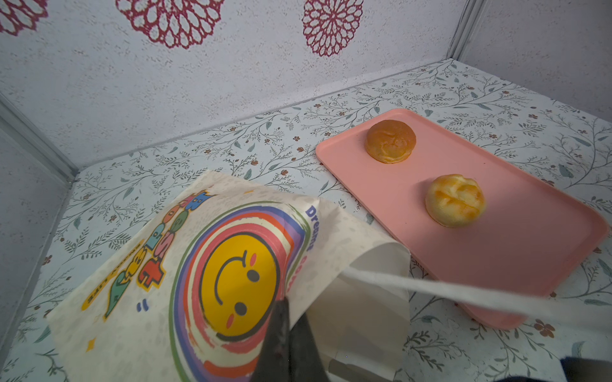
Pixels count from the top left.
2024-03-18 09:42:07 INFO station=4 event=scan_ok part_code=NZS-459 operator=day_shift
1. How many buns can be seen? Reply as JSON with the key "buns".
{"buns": 2}
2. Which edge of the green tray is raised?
The tray is pink, not green
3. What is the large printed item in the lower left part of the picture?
A cream bag
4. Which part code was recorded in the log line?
The recorded part code was NZS-459.
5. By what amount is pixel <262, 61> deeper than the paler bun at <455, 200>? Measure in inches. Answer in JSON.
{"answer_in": 9.5}
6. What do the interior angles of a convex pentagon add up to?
The interior angles of a convex pentagon add up to 540 degrees.
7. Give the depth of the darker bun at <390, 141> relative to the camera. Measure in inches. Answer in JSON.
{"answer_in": 15.9}
